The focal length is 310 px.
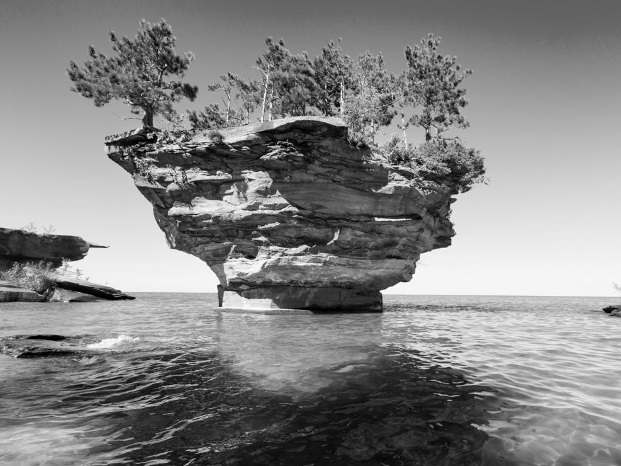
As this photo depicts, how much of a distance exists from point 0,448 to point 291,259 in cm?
1763

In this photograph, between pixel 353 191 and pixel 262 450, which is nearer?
pixel 262 450

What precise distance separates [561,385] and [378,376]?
3389 mm

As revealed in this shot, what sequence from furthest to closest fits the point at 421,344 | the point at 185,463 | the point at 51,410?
the point at 421,344 > the point at 51,410 > the point at 185,463

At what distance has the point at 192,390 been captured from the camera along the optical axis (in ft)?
18.2

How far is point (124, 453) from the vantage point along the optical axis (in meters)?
3.42

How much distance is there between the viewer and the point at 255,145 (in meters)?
18.6

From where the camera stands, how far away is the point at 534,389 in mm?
5512

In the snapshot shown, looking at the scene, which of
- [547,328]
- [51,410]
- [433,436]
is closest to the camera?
[433,436]

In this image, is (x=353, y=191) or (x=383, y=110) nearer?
(x=353, y=191)

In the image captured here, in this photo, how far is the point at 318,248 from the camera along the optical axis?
69.9ft

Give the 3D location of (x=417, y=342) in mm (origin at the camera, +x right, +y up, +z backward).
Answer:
(3624, -3692, -10303)

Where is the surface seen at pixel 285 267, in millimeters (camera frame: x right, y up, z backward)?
(-1676, -2350, -21006)

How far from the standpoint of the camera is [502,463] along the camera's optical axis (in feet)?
10.6

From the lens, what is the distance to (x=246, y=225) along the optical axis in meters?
20.7

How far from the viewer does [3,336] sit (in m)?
10.5

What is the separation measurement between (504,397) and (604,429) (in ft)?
4.23

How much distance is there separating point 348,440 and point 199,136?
19220mm

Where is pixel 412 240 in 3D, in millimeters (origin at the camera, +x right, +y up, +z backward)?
(7539, -530, -22491)

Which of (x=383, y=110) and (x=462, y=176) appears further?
(x=383, y=110)

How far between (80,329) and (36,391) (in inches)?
365

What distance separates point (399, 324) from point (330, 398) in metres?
11.1

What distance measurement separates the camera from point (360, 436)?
12.7 feet
